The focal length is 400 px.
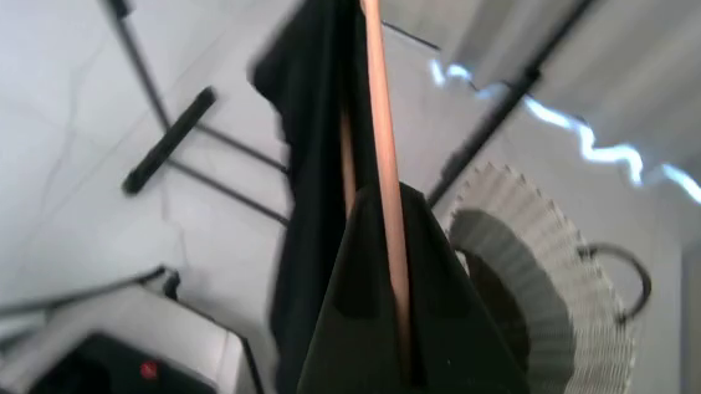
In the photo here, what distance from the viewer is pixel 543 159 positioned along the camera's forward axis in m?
1.38

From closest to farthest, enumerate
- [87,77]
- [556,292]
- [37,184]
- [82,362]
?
1. [82,362]
2. [556,292]
3. [37,184]
4. [87,77]

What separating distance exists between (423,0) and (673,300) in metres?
1.27

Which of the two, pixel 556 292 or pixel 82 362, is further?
pixel 556 292

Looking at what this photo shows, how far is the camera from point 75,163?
1114mm

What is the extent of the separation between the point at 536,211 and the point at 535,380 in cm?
38.0

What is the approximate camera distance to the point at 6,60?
3.959ft

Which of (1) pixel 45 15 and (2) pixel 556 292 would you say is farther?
(1) pixel 45 15

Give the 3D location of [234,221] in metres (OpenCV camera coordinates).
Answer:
(-0.322, 0.069, 1.121)

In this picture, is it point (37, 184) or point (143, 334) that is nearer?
point (143, 334)

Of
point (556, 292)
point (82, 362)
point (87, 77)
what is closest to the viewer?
point (82, 362)

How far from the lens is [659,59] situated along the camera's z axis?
115.2cm

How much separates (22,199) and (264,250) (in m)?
0.64

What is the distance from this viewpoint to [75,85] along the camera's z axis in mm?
1213

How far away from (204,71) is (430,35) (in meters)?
0.80

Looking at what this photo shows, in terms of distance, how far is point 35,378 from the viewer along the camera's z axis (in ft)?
2.23

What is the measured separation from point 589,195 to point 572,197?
0.233 ft

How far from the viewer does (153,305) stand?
776 millimetres

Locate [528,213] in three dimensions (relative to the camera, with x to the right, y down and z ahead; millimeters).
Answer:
(364, 33, 817)

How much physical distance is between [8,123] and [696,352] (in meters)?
2.06

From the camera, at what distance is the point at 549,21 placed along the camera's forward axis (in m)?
1.20

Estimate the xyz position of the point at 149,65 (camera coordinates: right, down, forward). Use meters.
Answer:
(-0.636, -0.418, 1.283)

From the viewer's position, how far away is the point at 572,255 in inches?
30.43
